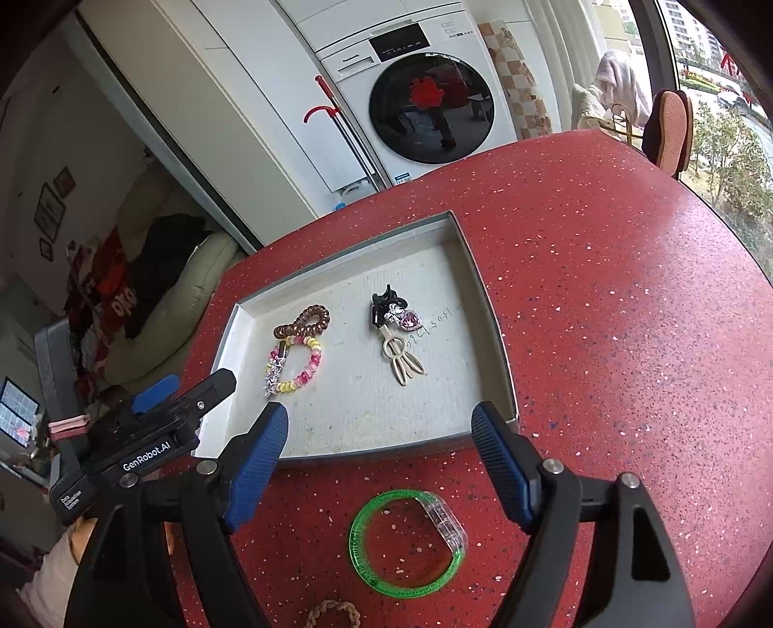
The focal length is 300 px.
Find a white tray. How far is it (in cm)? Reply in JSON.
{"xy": [352, 408], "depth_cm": 22.8}
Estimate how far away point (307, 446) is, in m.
0.23
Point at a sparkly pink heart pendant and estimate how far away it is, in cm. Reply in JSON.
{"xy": [406, 319], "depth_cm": 24.5}
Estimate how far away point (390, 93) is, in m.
0.86
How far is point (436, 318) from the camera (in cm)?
24.1
